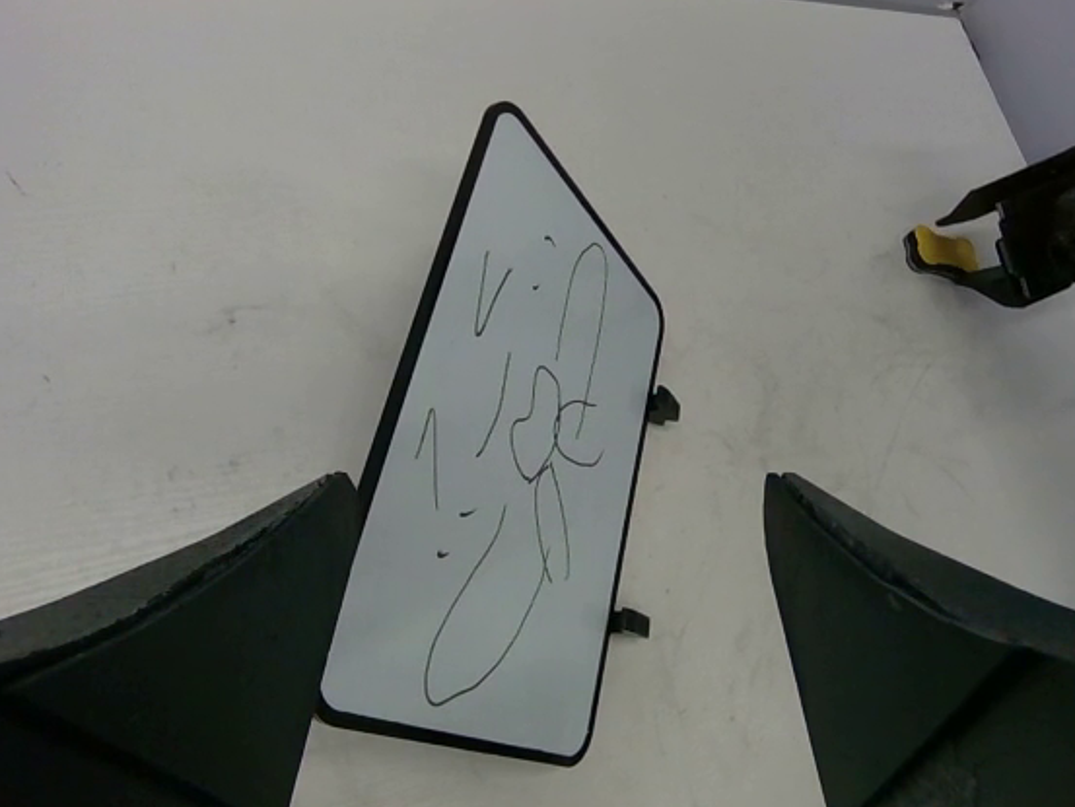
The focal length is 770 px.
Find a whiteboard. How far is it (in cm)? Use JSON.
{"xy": [502, 467], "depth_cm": 36.4}
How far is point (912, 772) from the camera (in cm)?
8.2
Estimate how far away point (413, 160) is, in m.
0.526
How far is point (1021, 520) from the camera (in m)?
0.646
